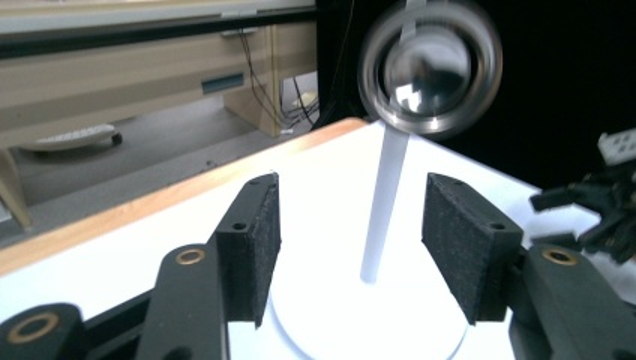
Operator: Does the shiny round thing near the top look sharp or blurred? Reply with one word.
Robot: Blurred
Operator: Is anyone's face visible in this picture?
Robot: No, there is no face in view.
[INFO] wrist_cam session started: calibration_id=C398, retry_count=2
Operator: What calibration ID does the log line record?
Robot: C398
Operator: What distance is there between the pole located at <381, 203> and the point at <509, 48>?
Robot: 1.03 m
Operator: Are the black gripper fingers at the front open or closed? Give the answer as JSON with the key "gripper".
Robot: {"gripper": "open"}
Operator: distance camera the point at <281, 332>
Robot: 0.31 m
